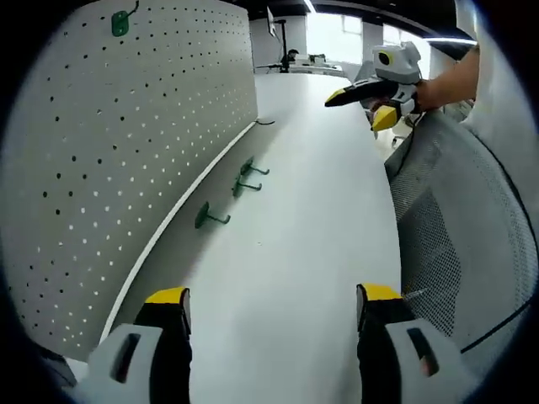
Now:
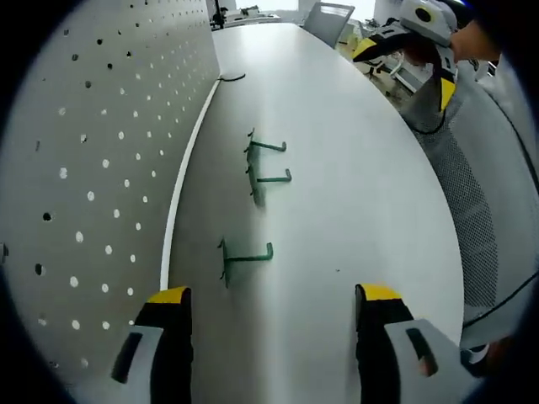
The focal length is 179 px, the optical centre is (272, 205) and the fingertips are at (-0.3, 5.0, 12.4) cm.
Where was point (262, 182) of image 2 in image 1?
[242, 185]
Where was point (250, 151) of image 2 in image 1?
[246, 169]
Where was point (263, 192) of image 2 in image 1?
[241, 191]
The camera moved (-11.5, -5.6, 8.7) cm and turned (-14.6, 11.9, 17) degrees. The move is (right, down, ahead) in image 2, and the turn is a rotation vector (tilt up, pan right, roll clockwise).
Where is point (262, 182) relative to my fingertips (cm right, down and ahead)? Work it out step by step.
Same point in image 1: (242, 185)
Lens distortion: small
Corrected for the turn = (242, 185) rotated by (14.6, -11.9, -17) degrees = (187, 151)
Disparity in x = 187 - 262 = -75 px
Pixels from centre = 187 - 272 = -85 px
Depth = (focal length × move right - pixels from centre × move ahead) / disparity = (179 × (-11.5) - (-85) × 8.7) / (-75) = (-2058.5 - (-739.5)) / (-75) = -1319 / (-75) = 17.6 cm
Right of the camera = (x - centre x) × depth / focal length = (262 - 272) × 17.6 / 179 = -1.0 cm
Down from the camera = (y - centre y) × depth / focal length = (182 - 205) × 17.6 / 179 = -2.3 cm
From the fingertips = (right, down, depth) - fingertips = (-1.0, -2.3, 17.6) - (-0.3, 5.0, 12.4) = (-0.7, -7.3, 5.2) cm
Between the fingers? no
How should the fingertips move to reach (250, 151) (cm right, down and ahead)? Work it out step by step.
Same point in image 1: (246, 169)
Lens distortion: small
Corrected for the turn = (246, 169) rotated by (14.6, -11.9, -17) degrees = (184, 131)
Disparity in x = 184 - 250 = -66 px
Pixels from centre = 184 - 272 = -88 px
Depth = (focal length × move right - pixels from centre × move ahead) / disparity = (179 × (-11.5) - (-88) × 8.7) / (-66) = (-2058.5 - (-765.6)) / (-66) = -1292.9 / (-66) = 19.6 cm
Right of the camera ≈ -2.4 cm
Down from the camera ≈ -6.2 cm
From the fingertips = (right, down, depth) - fingertips = (-2.4, -6.2, 19.6) - (-0.3, 5.0, 12.4) = (-2.1, -11.2, 7.2) cm
Between the fingers? no
